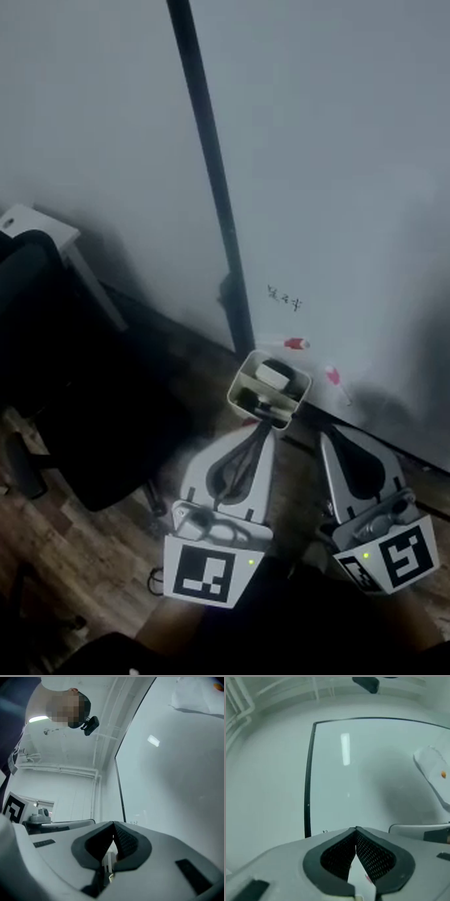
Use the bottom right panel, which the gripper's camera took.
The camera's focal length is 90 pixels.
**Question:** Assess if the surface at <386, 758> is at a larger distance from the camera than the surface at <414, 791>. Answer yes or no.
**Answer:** Yes

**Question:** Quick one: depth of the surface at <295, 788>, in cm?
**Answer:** 32.0 cm

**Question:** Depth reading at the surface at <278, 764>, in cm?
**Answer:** 37.5 cm

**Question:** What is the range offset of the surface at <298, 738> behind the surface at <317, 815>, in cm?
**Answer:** 14.2 cm

